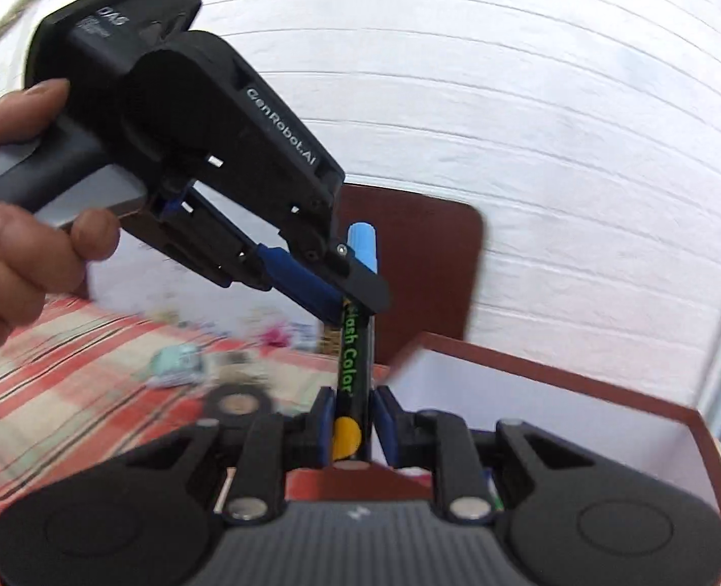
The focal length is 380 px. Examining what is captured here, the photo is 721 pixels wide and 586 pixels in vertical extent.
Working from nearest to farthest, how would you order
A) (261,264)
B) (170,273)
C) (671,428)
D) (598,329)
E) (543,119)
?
(261,264) < (671,428) < (543,119) < (598,329) < (170,273)

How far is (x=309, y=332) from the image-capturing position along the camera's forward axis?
0.54 metres

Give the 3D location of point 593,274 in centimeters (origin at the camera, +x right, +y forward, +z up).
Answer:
(33.7, 47.1, 3.0)

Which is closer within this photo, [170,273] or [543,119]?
[543,119]

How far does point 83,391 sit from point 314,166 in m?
0.38

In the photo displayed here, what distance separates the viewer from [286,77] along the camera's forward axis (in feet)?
1.61

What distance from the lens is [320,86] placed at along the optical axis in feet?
1.60

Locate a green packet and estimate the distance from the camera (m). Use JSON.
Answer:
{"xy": [179, 362], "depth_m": 0.388}

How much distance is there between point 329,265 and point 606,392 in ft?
0.92

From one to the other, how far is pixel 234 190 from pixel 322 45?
483 mm

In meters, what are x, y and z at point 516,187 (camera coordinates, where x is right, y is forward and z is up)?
(0.212, 0.470, 0.144)

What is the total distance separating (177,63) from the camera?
3.26 inches

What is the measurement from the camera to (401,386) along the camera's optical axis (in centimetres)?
30.4

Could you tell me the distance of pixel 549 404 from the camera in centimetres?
30.3

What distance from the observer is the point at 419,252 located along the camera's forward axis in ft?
1.62

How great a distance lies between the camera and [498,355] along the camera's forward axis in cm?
32.2

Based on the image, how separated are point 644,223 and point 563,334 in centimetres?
21.5

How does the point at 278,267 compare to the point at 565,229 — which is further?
the point at 565,229
